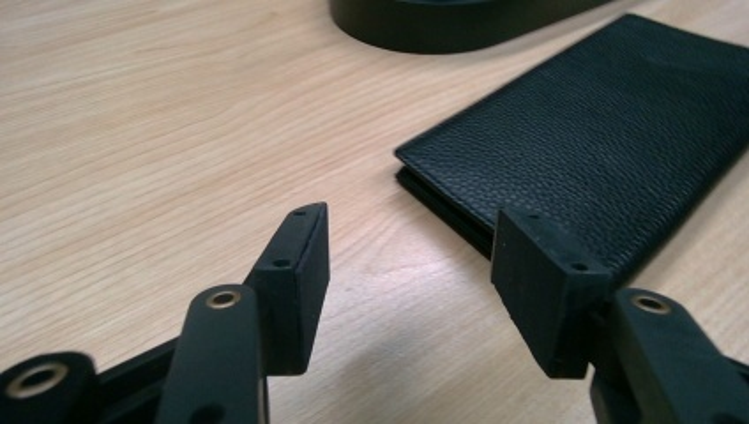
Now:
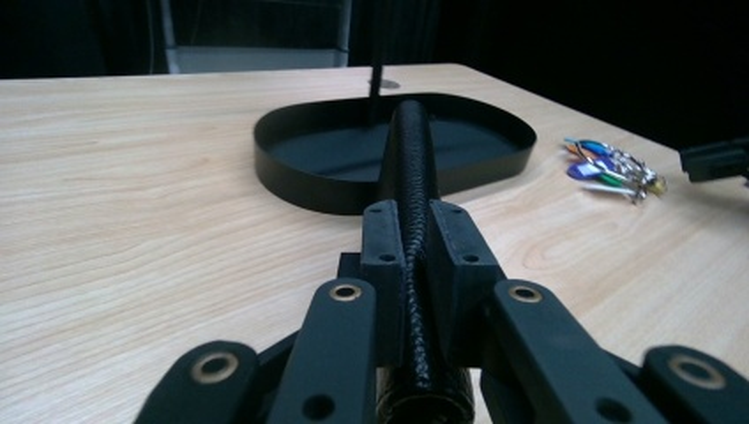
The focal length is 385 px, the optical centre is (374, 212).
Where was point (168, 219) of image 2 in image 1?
[253, 79]
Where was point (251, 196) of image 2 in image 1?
[335, 46]
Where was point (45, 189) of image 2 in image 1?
[122, 64]
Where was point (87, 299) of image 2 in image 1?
[196, 163]
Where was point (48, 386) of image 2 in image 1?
[187, 243]
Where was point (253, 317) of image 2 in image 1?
[372, 167]
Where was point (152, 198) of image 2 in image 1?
[230, 60]
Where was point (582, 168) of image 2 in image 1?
out of view
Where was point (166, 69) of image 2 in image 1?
out of view
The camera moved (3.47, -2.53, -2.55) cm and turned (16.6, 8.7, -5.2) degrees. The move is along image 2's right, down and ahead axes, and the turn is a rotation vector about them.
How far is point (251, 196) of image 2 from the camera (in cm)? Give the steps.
In image 1: (335, 46)
Lens distortion: small
Corrected for the turn = (335, 46) rotated by (-16.6, -8.7, 5.2) degrees = (289, 159)
Disparity in x = 289 - 251 = 38 px
Pixels from centre = 289 - 374 = -85 px
Depth = (focal length * move right - pixels from centre * move ahead) / disparity = (385 * 3.47 - (-85) * (-2.55)) / 38 = (1335.95 - 216.75) / 38 = 1119.2 / 38 = 29.5 cm
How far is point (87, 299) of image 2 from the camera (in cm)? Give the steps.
In image 1: (196, 163)
Lens distortion: small
Corrected for the turn = (196, 163) rotated by (-16.6, -8.7, 5.2) degrees = (120, 256)
Disparity in y = 256 - 299 = -43 px
Pixels from centre = 256 - 212 = 44 px
Depth = (focal length * move down - pixels from centre * move ahead) / disparity = (385 * (-2.53) - 44 * (-2.55)) / (-43) = (-974.05 - (-112.2)) / (-43) = -861.85 / (-43) = 20.0 cm
